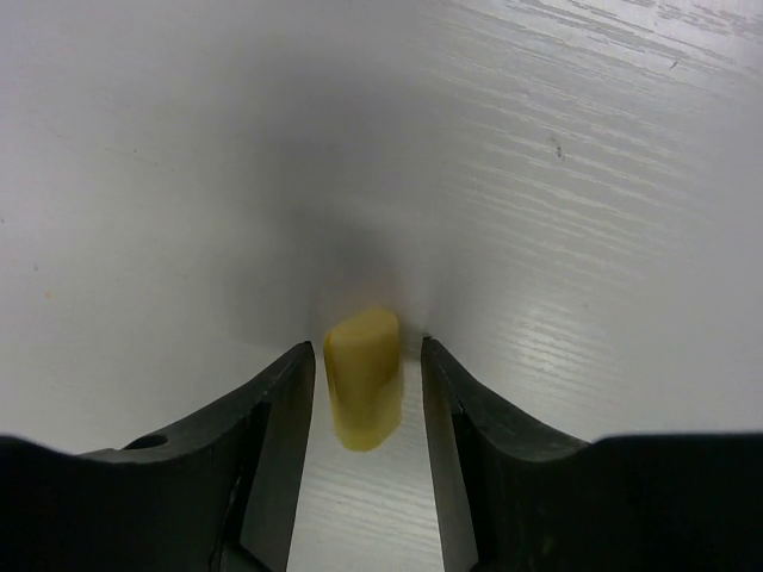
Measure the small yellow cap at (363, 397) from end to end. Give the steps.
Physical size ≈ 4.5 cm
Opposite edges: (362, 311), (365, 451)
Size in the image = √((365 - 362)² + (451 - 311)²) = 140 px
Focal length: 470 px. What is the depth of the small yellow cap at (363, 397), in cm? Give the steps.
Depth = focal length · physical size / size in the image = 470 · 4.5 / 140 = 15.1 cm
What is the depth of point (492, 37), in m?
0.113
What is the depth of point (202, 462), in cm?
6.2
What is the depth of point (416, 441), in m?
0.164
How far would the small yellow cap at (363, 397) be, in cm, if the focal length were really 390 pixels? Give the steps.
Depth = focal length · physical size / size in the image = 390 · 4.5 / 140 = 12.5 cm
